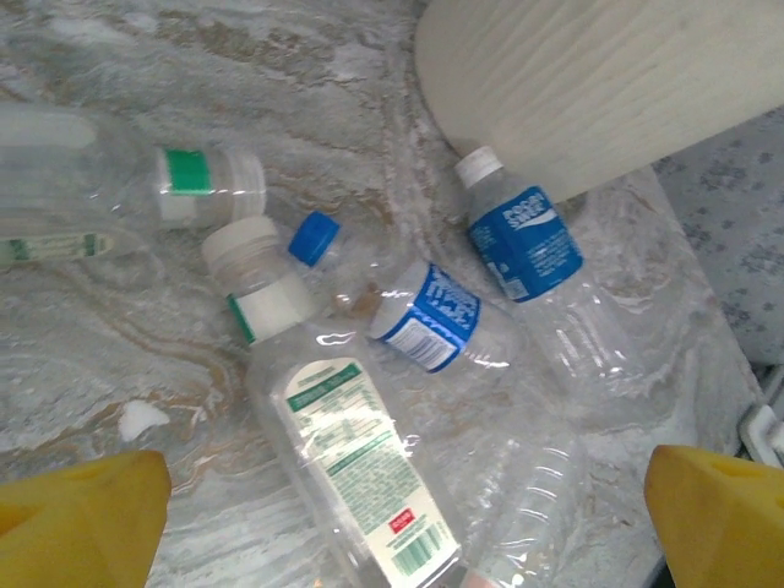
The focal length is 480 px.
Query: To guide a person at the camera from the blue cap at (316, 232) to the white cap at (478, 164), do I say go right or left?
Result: Right
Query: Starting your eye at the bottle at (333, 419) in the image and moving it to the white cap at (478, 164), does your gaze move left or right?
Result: Right
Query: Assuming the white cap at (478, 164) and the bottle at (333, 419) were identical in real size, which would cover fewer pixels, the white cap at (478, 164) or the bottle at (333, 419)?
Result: The white cap
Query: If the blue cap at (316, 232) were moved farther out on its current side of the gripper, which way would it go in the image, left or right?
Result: Left
